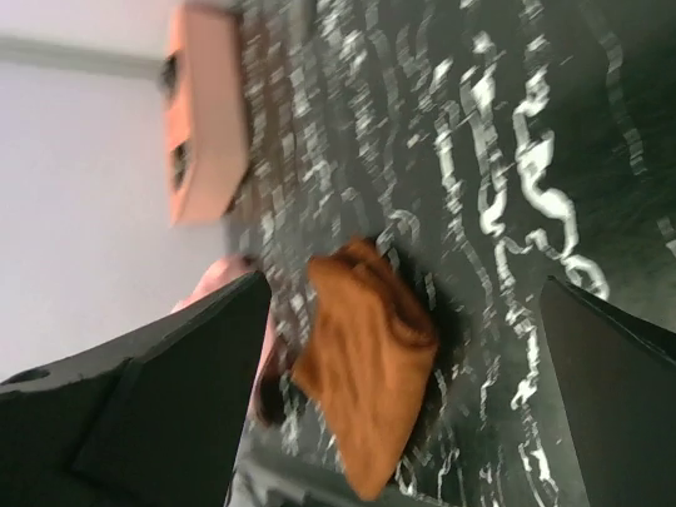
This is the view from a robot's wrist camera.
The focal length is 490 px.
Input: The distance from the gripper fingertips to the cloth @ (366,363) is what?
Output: The gap between the jaw tips and the cloth @ (366,363) is about 25.0 cm.
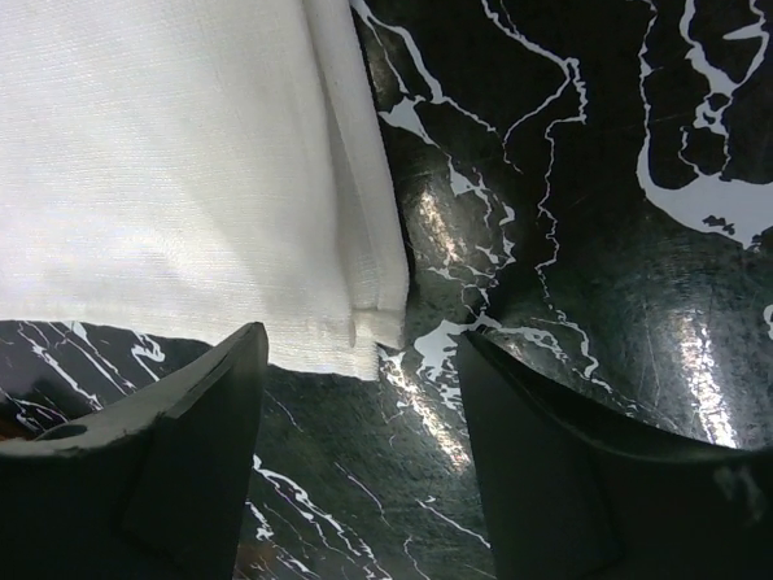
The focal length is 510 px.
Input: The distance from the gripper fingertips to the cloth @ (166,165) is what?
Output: The gap between the jaw tips and the cloth @ (166,165) is about 7.5 cm.
